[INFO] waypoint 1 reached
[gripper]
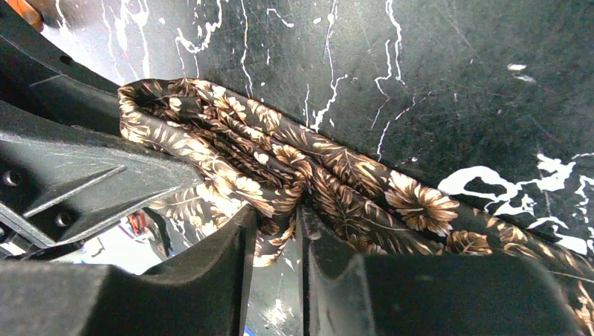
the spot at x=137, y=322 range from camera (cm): 4.8
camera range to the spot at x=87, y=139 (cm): 13.7
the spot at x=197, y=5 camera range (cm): 14.2
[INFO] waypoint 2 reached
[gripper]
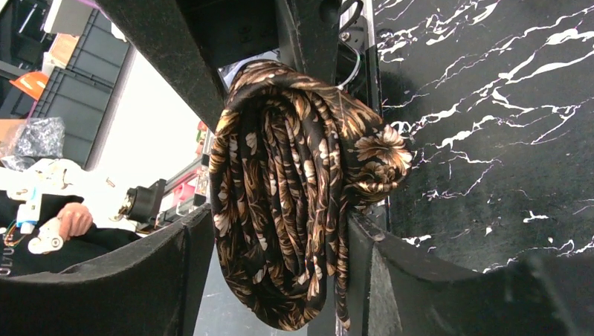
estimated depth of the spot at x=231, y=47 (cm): 15.1
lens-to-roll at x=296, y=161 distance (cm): 11.6
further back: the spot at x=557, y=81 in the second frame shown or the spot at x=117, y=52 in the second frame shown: spot at x=117, y=52 in the second frame shown
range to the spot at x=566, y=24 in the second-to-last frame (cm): 6.8
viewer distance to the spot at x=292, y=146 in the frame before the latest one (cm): 13.8
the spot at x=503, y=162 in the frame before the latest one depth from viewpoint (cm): 8.9
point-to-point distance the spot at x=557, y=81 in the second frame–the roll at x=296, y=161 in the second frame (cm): 27.8
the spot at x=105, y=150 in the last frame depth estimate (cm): 199.8
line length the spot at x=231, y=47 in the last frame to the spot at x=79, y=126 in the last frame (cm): 233.3
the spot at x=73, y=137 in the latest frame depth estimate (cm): 198.9
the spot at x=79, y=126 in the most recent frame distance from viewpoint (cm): 203.1
